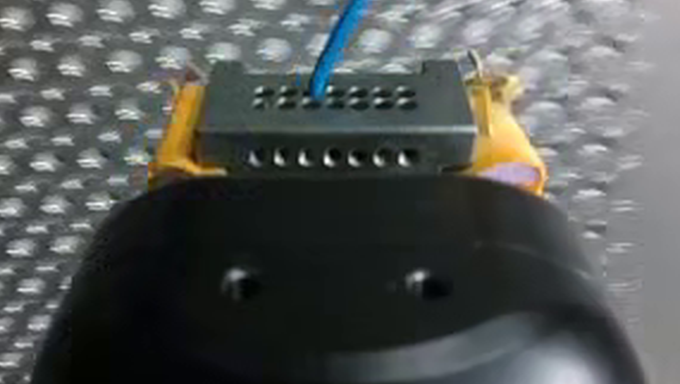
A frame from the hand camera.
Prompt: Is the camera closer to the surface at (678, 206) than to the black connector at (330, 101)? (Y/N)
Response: N

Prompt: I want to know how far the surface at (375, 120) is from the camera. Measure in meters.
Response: approx. 0.119 m

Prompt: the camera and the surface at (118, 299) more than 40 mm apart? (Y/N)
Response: Y

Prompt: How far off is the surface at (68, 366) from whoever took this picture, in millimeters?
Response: approx. 77 mm

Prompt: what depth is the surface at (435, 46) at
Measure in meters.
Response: approx. 0.283 m

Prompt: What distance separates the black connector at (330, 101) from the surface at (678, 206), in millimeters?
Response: approx. 239 mm

